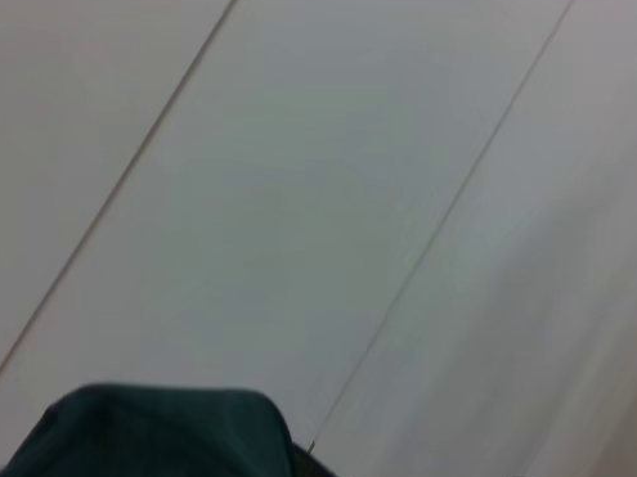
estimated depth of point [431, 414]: 0.953 m
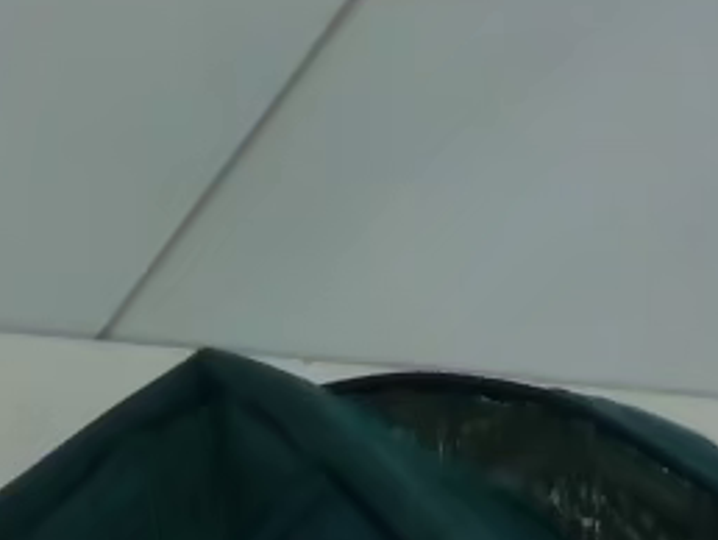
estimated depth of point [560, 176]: 0.562 m
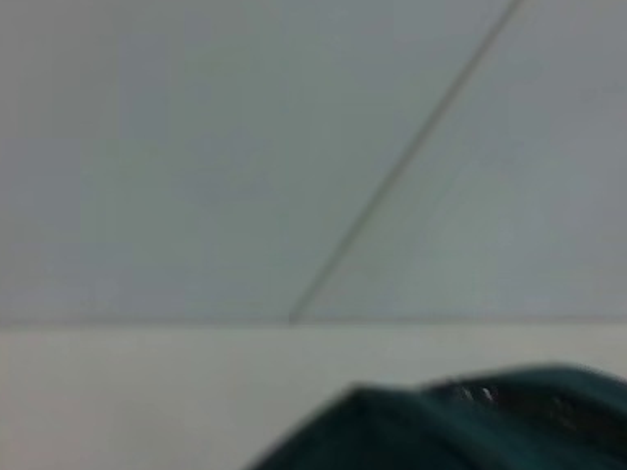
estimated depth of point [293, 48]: 0.404 m
